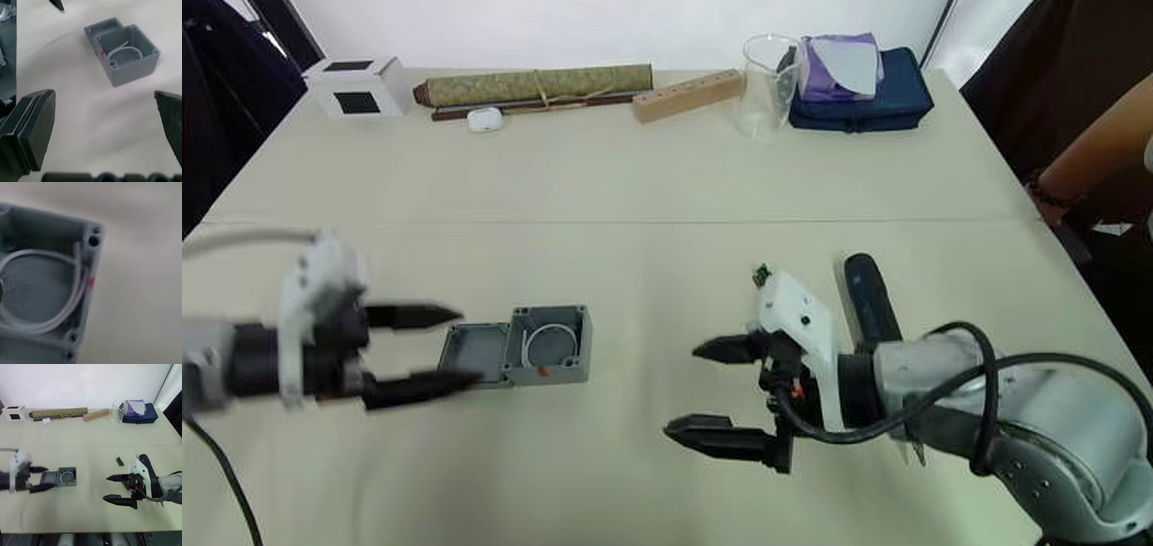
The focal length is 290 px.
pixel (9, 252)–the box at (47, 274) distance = 3.3 centimeters
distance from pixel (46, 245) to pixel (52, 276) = 2.3 centimeters
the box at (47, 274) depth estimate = 20.6 centimeters
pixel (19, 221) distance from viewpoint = 19.1 centimeters
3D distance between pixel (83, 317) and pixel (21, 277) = 5.5 centimeters
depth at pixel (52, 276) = 20.6 centimeters
